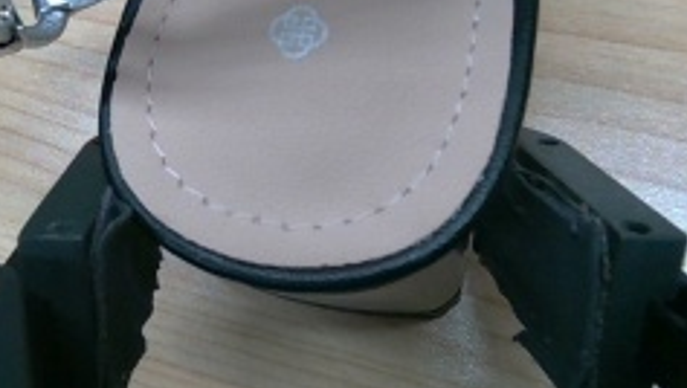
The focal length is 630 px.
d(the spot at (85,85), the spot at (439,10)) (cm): 10.3
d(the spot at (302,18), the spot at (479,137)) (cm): 2.5
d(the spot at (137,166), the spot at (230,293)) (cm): 5.7
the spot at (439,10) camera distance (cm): 7.0
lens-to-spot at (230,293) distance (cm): 12.4
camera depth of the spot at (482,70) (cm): 6.7
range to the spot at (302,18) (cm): 7.3
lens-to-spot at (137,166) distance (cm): 7.1
